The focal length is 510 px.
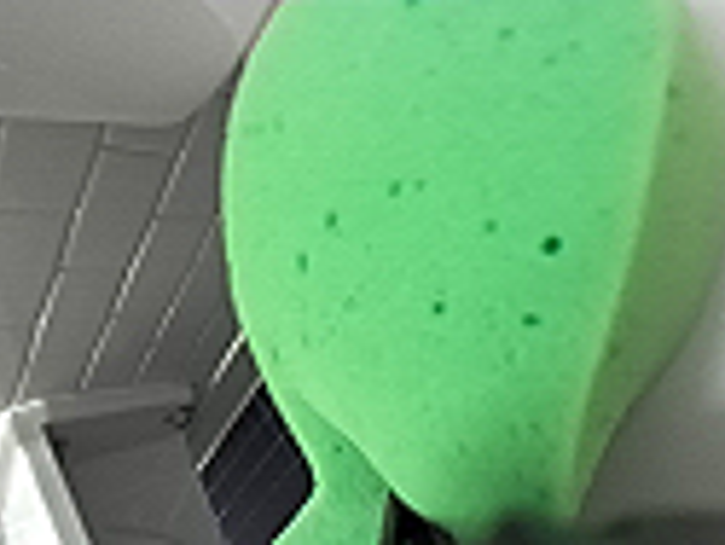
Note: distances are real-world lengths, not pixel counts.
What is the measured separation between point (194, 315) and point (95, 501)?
0.323 m

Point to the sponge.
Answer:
(466, 252)

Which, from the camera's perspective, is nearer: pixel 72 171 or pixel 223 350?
pixel 72 171

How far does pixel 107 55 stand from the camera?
247 millimetres

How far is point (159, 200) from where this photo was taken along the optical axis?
56.9cm

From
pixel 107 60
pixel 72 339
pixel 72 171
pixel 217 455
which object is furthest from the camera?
pixel 217 455

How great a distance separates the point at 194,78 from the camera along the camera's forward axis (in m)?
0.284

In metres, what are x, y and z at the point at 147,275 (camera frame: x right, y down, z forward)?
(-0.275, 0.004, 0.645)

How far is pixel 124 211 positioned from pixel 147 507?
0.514 metres

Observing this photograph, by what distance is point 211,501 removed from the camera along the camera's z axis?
3.711 ft

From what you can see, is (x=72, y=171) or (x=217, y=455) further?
(x=217, y=455)

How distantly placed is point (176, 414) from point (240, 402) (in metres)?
0.234

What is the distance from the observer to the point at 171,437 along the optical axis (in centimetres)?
90.4

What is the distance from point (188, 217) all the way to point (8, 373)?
294 millimetres

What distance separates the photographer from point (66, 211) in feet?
1.665

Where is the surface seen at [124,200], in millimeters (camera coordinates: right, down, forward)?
(-255, -78, 541)

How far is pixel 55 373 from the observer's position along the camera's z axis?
664 millimetres

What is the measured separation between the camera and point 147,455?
2.812 feet
